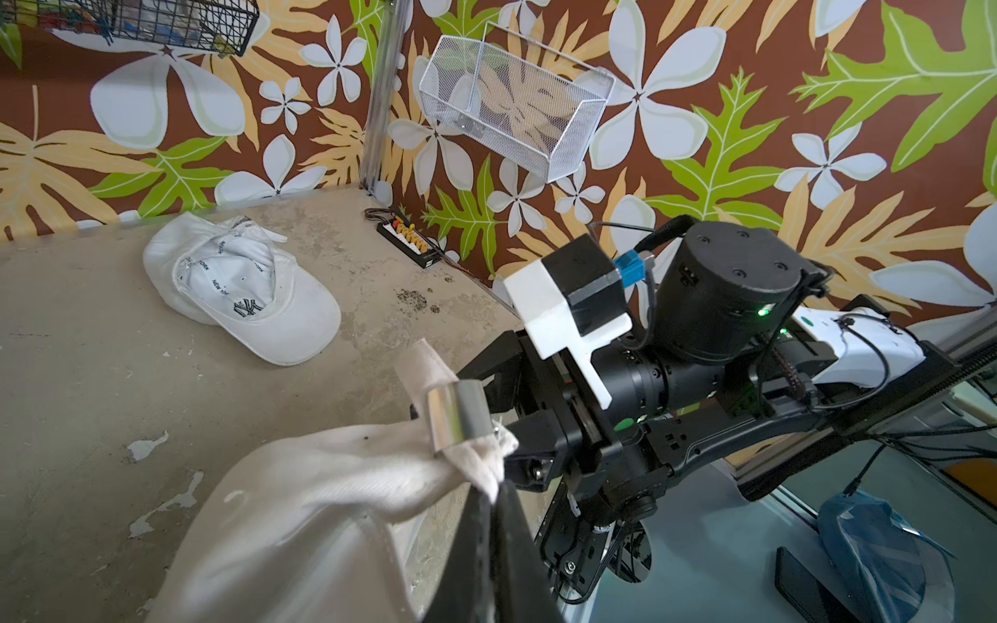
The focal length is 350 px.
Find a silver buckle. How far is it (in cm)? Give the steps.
Location: (456, 414)
Endpoints: (428, 421), (487, 406)
Size in pixels = √((487 - 428)² + (421 - 406)²) = 61 px
True size ≈ 1.7 cm
Distance = focal length · true size / size in pixels = 350 · 1.7 / 61 = 9.8 cm
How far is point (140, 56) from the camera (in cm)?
45.8
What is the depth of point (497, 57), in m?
0.632
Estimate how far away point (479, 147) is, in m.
0.717
